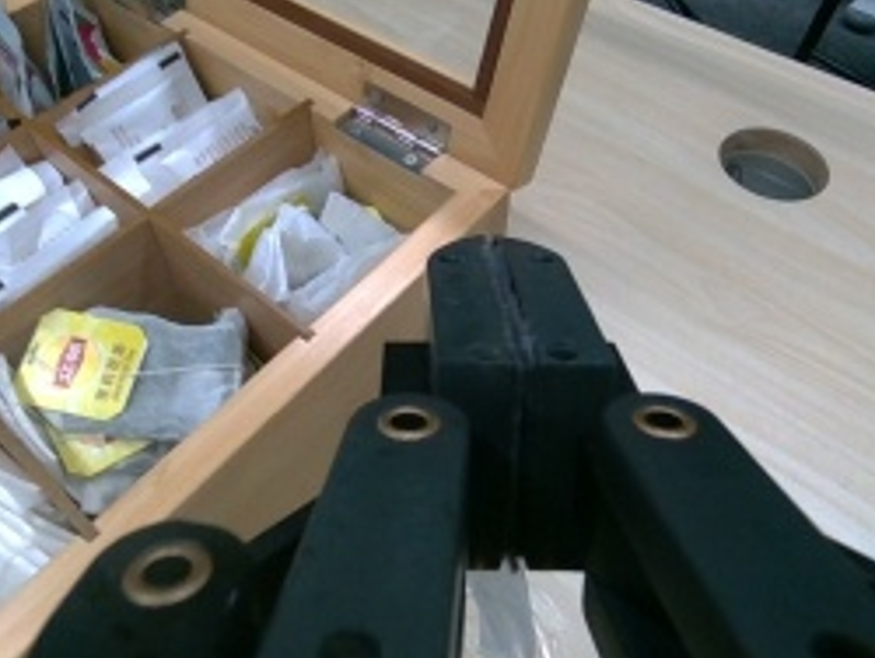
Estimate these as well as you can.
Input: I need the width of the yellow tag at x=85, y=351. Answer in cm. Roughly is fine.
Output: 3 cm
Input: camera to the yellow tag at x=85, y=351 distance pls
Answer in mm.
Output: 216 mm
